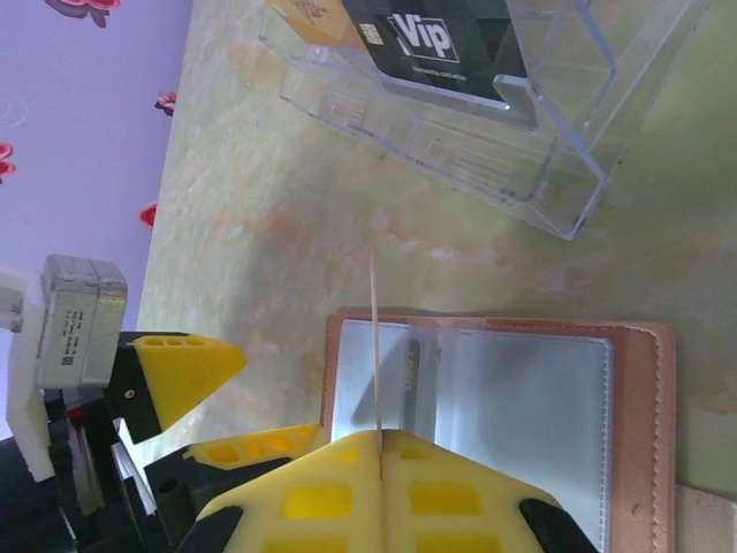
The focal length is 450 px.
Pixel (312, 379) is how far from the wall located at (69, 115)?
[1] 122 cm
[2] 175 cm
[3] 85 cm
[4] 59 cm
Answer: 4
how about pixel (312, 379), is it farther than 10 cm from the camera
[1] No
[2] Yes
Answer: 2
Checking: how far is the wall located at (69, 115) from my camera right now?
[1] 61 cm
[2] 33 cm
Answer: 1
